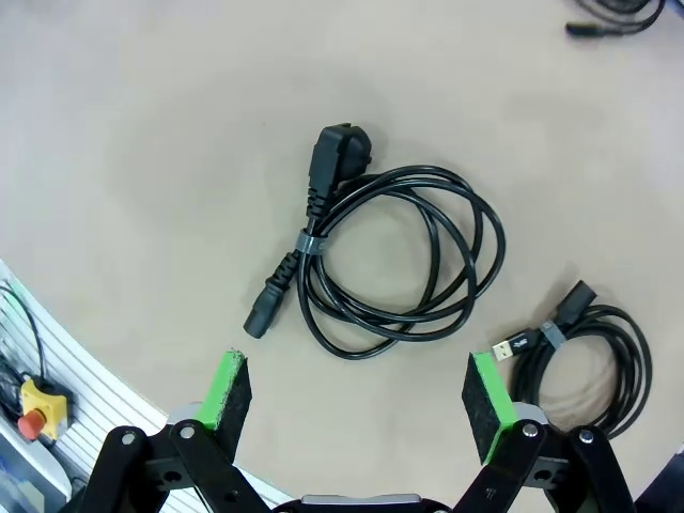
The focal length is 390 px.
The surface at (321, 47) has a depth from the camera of 254 mm.
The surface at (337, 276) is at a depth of 276 mm.
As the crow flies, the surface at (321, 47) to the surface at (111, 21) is 213 mm.
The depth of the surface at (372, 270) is 273 mm.
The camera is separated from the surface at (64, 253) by 297 mm.
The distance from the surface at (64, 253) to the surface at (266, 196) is 212 mm.
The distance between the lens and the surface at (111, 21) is 263 mm.
